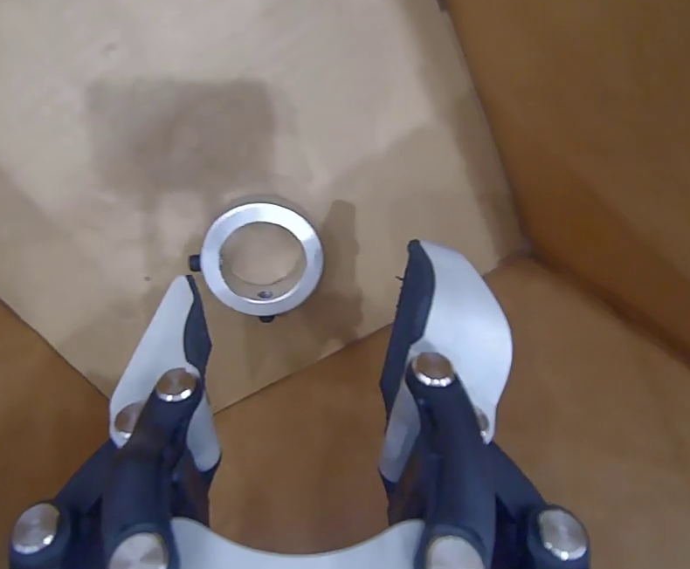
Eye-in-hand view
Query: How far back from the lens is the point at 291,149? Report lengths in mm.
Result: About 163 mm from the camera.
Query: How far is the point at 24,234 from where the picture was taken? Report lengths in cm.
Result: That's 15.8 cm.
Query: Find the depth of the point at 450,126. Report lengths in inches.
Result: It's about 6.8 in away.
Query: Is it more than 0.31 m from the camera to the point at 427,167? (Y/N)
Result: N.
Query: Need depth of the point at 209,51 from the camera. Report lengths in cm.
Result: Estimated at 14.2 cm.
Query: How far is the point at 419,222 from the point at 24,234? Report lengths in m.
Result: About 0.166 m, straight-line.
